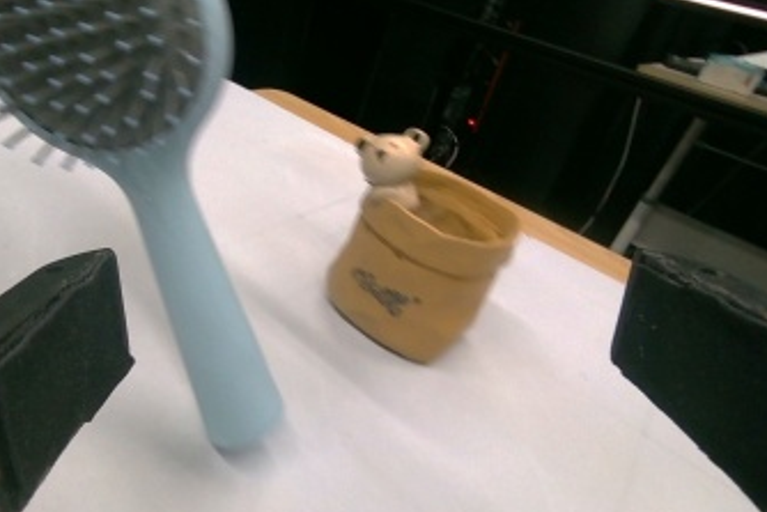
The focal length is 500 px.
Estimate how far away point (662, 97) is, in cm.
93.1
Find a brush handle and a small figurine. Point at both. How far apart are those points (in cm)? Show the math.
Brush handle: pixel (237, 398), depth ≈ 17.8 cm
Small figurine: pixel (391, 152), depth ≈ 22.5 cm
Gap in the image plane ≈ 11.4 cm
Depth gap = 22.5 − 17.8 = 4.7 cm
Straight-line distance = √(gap in the image plane² + depth gap²) = √(11.4² + 4.7²) = 12.3 cm
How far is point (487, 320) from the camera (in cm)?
30.3
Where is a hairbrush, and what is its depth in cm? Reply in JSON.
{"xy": [99, 58], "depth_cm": 13.4}
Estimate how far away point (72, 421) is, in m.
0.073
